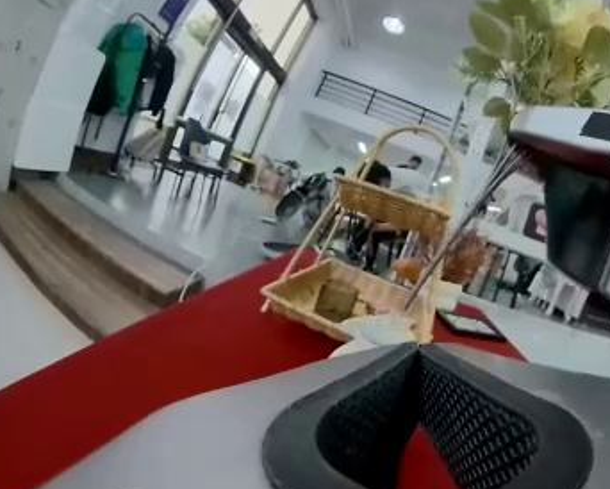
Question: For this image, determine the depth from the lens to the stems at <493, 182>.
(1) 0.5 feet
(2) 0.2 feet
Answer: (1)

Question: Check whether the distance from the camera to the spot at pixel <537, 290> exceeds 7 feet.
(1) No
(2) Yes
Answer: (2)

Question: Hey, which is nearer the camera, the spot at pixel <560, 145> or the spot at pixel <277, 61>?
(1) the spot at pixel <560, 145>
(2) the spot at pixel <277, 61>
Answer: (1)

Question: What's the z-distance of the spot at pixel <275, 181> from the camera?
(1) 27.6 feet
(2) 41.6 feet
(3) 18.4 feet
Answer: (3)

